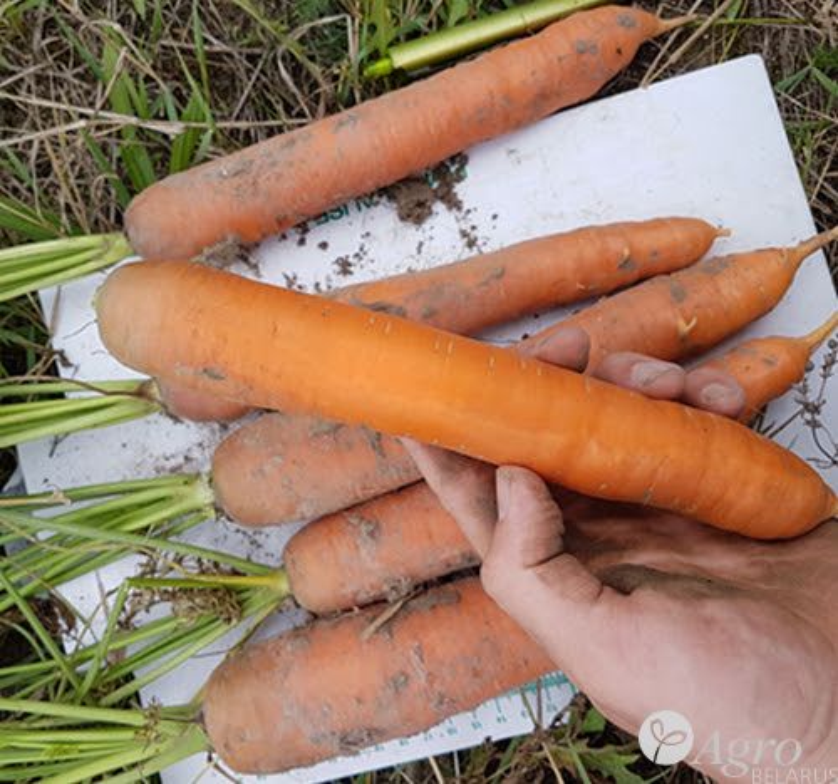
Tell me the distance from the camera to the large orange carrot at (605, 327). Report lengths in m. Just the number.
0.463

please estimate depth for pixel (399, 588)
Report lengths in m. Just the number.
0.473

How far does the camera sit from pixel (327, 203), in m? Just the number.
0.502

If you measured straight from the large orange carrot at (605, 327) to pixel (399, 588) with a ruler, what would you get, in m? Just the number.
0.109

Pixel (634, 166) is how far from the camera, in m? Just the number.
0.505

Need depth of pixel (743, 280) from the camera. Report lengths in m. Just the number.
0.470

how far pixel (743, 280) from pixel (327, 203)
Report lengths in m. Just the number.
0.144

